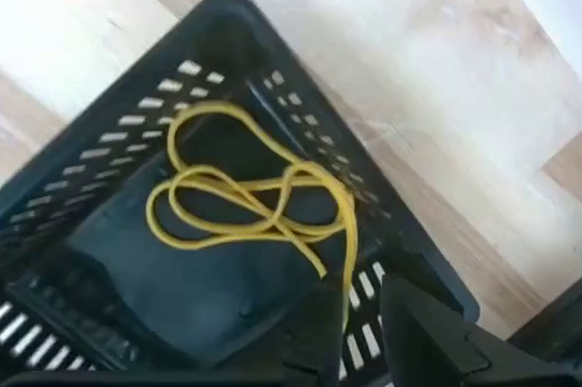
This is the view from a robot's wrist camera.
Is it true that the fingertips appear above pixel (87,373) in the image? yes
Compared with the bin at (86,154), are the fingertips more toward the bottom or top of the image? bottom
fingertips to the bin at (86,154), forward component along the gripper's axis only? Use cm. 0.8 cm
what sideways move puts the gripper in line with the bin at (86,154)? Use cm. 7.2 cm to the left
